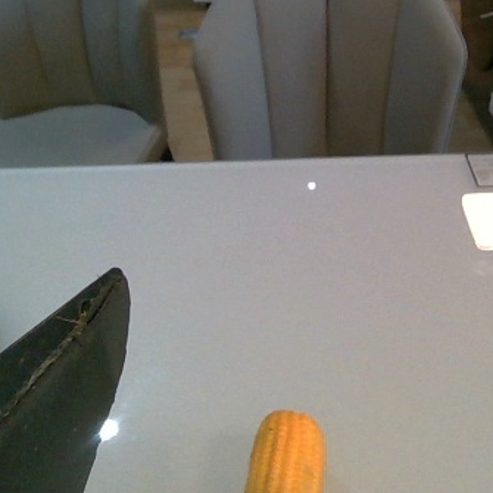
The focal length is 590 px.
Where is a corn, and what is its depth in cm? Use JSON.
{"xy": [287, 462], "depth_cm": 36.5}
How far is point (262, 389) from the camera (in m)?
0.486
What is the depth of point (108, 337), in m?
0.089
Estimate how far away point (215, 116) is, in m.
1.024
